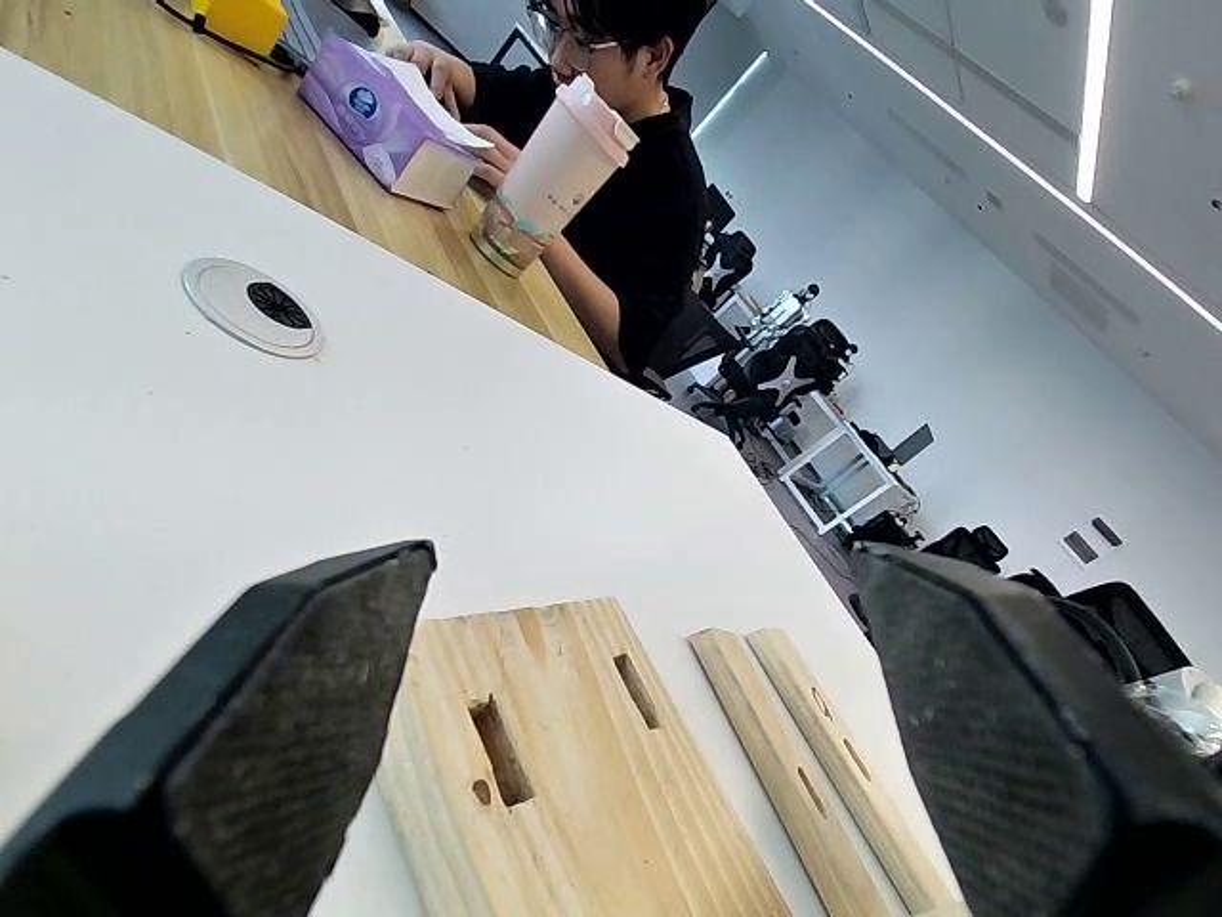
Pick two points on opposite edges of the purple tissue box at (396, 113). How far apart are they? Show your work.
Real span ≈ 9.1 cm
Edge pixels: (353, 154), (426, 86)
Span in the image = √((426 - 353)² + (154 - 86)²) = 100 px
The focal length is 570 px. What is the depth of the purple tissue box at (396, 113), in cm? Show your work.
Depth = focal length · real span / span in the image = 570 · 9.1 / 100 = 51.9 cm
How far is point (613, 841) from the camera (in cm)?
20.4
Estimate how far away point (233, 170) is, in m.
0.347
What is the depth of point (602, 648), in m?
0.266
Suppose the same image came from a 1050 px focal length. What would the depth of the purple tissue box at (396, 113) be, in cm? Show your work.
Depth = focal length · real span / span in the image = 1050 · 9.1 / 100 = 95.5 cm
